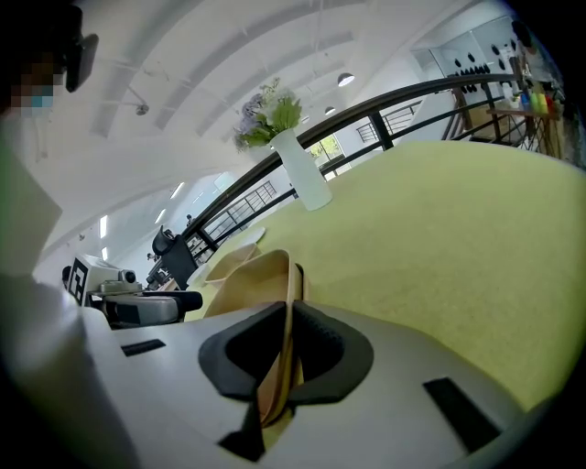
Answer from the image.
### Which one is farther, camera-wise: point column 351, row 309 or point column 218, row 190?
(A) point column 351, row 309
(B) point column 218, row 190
B

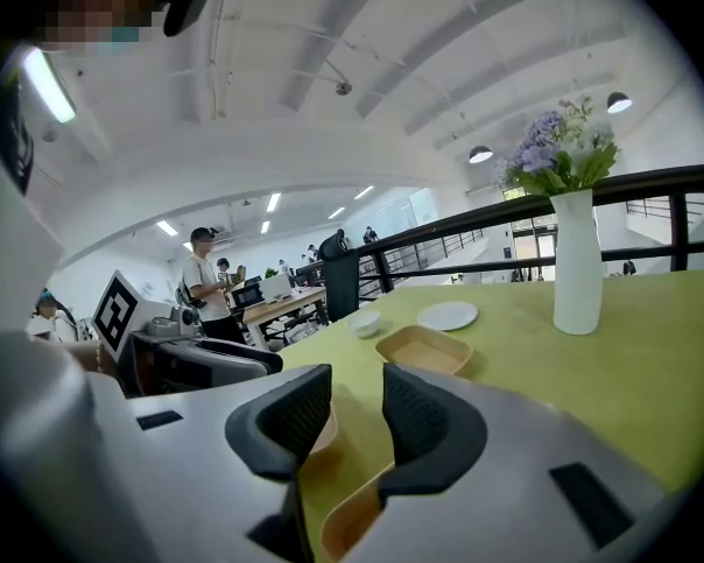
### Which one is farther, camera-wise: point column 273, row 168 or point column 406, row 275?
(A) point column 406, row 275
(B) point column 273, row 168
B

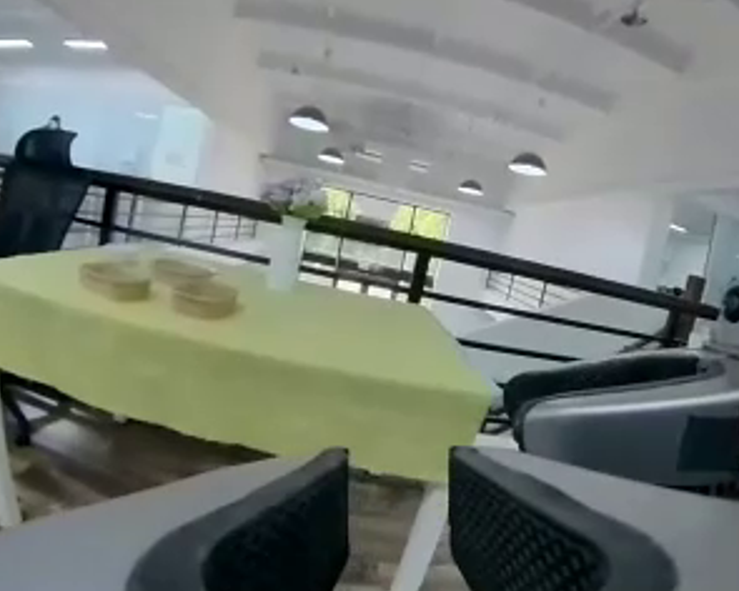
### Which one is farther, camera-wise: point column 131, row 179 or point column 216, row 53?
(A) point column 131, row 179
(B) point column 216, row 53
B

